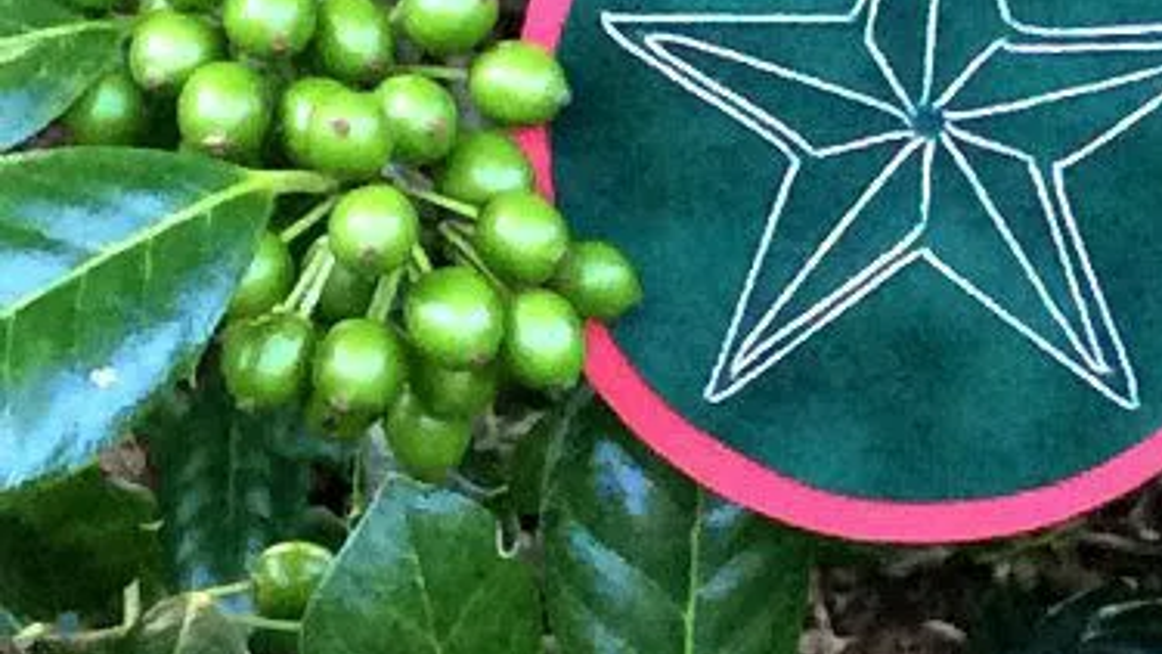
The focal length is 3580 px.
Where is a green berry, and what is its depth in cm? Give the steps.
Pixel: (357, 373)
Opposite edges: (339, 432), (373, 320)
Apparent size = sqrt((373 - 339)^2 + (432 - 320)^2) = 117 px
True size: about 1.0 cm
Distance = focal length * true size / apparent size = 3580 * 1.0 / 117 = 30.6 cm
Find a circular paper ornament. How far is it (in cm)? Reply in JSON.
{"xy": [940, 122], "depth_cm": 34.4}
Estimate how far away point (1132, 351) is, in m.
0.35
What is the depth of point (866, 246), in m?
0.35
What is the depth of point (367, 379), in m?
0.32
